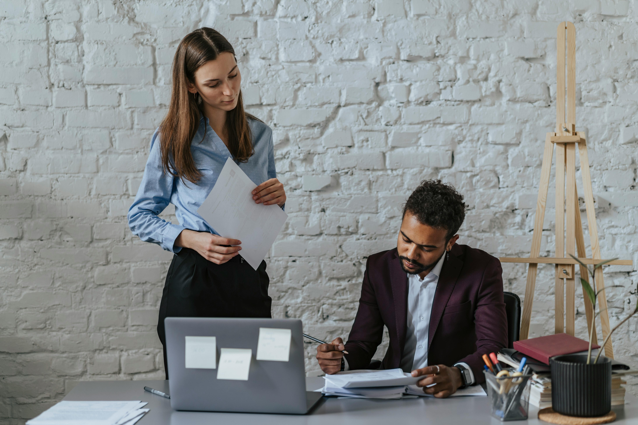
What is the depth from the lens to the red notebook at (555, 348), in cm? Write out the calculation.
Edges: (524, 354), (588, 342)
Physical size across the line of sight ≈ 16.5 cm
Size in pixels = √((588 − 524)² + (354 − 342)²) = 65 px
Focal length ≈ 510 px
Depth = focal length × physical size / size in pixels = 510 × 16.5 / 65 = 129.5 cm
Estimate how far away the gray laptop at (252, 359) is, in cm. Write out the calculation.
Edges: (169, 392), (321, 394)
Physical size across the line of sight ≈ 35.0 cm
Size in pixels = √((321 − 169)² + (394 − 392)²) = 152 px
Depth = focal length × physical size / size in pixels = 510 × 35.0 / 152 = 117.4 cm
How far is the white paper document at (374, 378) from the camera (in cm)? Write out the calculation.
Edges: (325, 380), (425, 375)
Physical size across the line of sight ≈ 25.6 cm
Size in pixels = √((425 − 325)² + (380 − 375)²) = 100 px
Depth = focal length × physical size / size in pixels = 510 × 25.6 / 100 = 130.6 cm
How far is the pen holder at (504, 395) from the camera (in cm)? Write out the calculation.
Edges: (509, 374), (509, 420)
Physical size across the line of sight ≈ 10.4 cm
Size in pixels = 420 − 374 = 46 px
Depth = focal length × physical size / size in pixels = 510 × 10.4 / 46 = 115.3 cm
